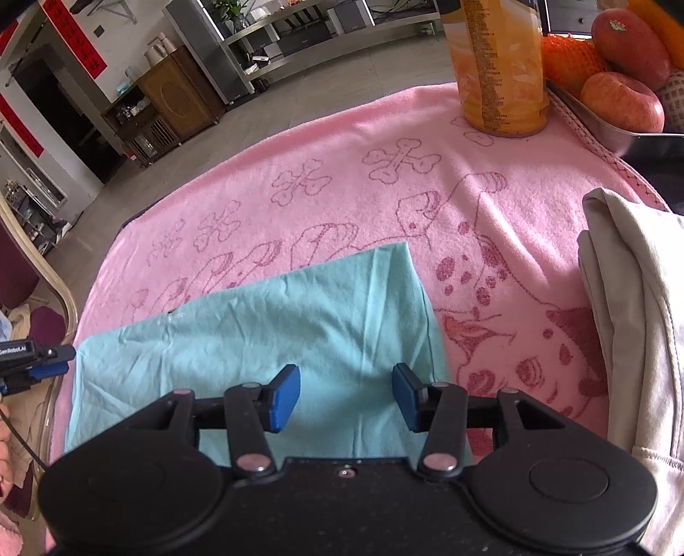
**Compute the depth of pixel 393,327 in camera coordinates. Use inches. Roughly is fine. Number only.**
7

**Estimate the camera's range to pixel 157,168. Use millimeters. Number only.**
1806

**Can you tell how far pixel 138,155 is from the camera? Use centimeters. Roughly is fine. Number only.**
187

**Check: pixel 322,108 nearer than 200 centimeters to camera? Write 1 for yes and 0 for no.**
1

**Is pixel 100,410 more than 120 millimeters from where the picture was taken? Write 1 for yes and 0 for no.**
1

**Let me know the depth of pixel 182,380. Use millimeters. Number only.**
209

